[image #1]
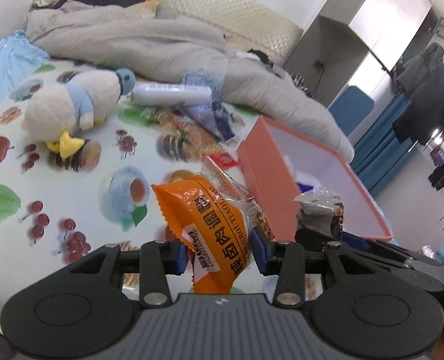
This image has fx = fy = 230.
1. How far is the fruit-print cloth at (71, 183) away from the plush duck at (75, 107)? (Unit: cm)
Approx. 12.1 cm.
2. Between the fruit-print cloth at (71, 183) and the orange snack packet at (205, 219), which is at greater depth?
The fruit-print cloth.
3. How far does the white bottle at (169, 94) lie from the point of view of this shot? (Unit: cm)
Approx. 53.5 cm.
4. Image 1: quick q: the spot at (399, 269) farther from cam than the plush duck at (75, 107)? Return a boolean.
False
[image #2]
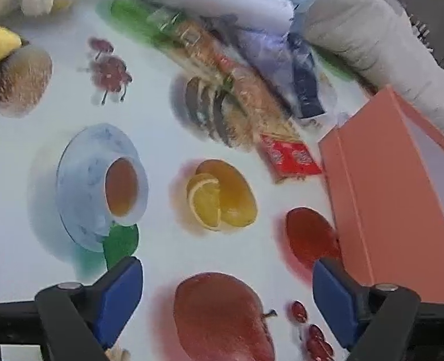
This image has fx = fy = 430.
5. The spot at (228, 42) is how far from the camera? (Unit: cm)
Approx. 53.8 cm.
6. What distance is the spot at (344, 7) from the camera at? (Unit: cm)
Approx. 71.2 cm.
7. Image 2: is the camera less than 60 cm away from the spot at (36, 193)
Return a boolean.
True
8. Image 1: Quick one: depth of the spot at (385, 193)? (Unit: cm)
Approx. 199.3 cm.
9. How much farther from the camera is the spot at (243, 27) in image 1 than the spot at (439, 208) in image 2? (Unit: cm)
128.9 cm.
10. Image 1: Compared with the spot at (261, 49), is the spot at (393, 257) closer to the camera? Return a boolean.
True
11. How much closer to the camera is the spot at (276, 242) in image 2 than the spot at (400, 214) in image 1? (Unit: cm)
142.0 cm.
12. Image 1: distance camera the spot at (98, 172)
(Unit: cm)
Approx. 34.3 cm.
